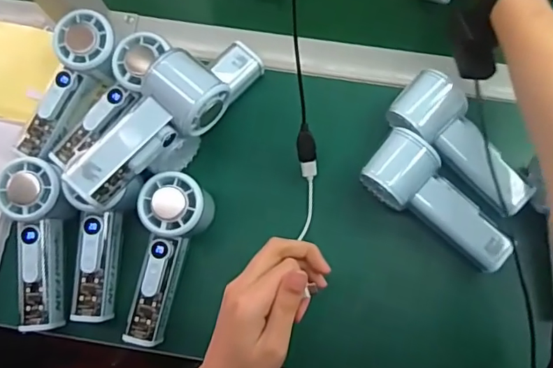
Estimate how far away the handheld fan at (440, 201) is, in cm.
46.4
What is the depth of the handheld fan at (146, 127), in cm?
43.8
